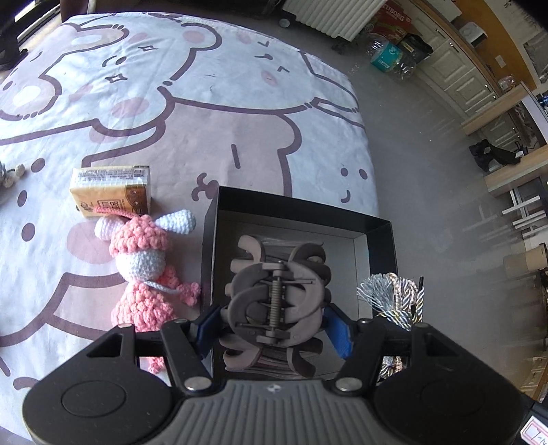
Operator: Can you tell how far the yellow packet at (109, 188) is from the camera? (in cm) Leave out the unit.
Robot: 17.7
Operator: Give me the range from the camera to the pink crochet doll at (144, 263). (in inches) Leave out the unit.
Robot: 7.2
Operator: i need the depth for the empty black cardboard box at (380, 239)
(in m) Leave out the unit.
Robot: 0.285
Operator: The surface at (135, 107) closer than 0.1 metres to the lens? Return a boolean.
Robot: False
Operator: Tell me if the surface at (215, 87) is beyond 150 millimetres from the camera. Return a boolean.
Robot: True
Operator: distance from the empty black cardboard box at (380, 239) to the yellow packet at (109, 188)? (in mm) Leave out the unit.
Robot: 287
